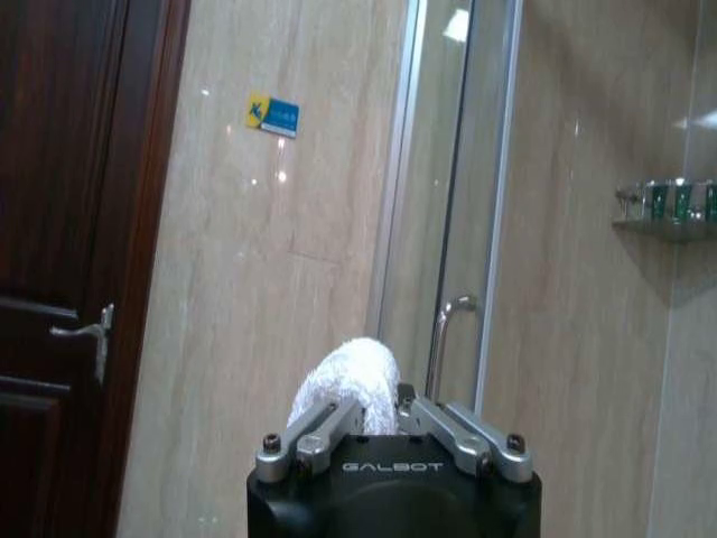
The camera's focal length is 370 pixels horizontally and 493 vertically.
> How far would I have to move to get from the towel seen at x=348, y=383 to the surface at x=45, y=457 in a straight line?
1.03 metres
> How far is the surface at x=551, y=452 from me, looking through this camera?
0.95 metres
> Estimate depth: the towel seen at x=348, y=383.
0.18 metres
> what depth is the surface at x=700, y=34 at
1.04 metres
